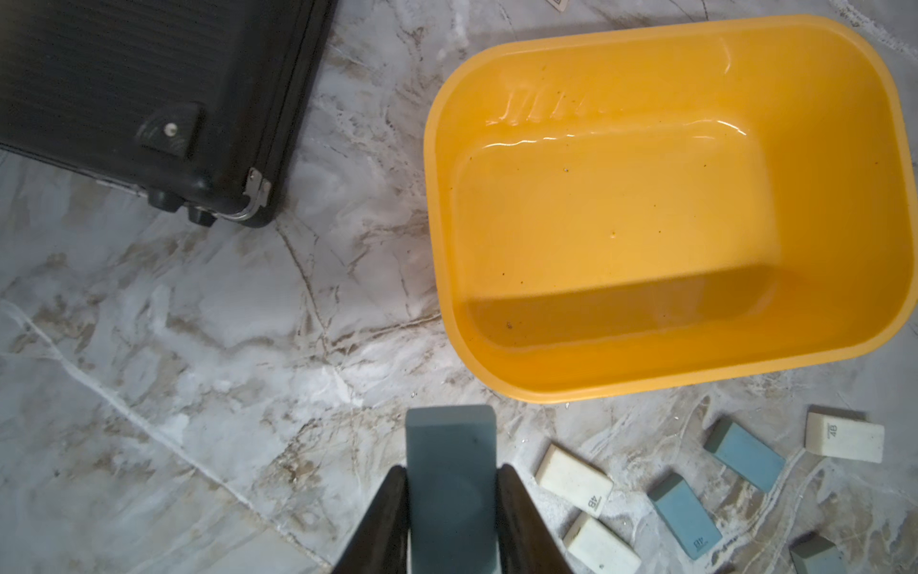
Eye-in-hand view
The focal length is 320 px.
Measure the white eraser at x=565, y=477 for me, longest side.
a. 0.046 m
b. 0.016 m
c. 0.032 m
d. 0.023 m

a. 0.046 m

